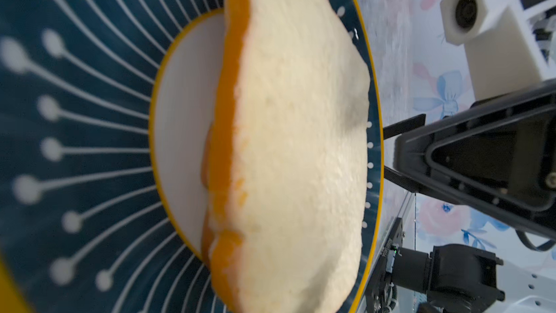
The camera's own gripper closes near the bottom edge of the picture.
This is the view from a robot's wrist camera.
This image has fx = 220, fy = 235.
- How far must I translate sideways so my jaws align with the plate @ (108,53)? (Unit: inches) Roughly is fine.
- left by 2 inches
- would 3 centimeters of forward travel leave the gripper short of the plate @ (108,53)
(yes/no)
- no
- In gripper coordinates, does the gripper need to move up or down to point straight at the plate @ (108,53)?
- up
